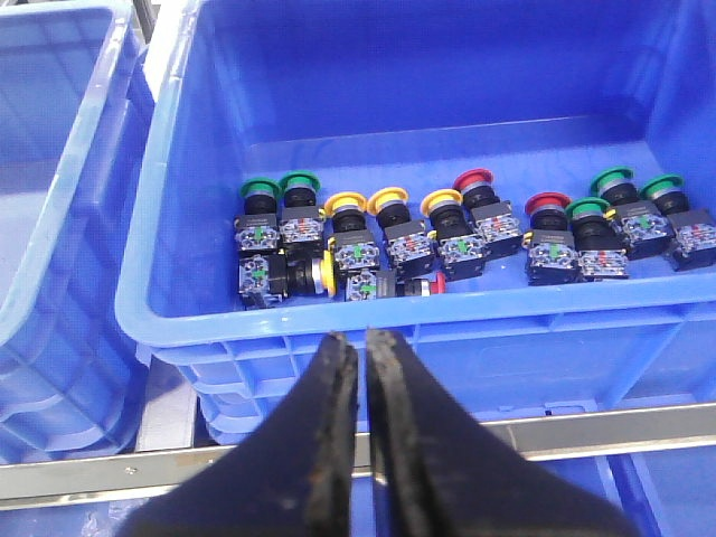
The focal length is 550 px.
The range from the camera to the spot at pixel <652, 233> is 442 millimeters.
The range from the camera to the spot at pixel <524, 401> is 370 millimeters.
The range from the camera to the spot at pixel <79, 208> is 328 millimeters.
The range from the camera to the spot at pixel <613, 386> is 356 millimeters.
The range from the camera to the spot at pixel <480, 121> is 566 millimeters.
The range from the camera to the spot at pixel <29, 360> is 280 millimeters.
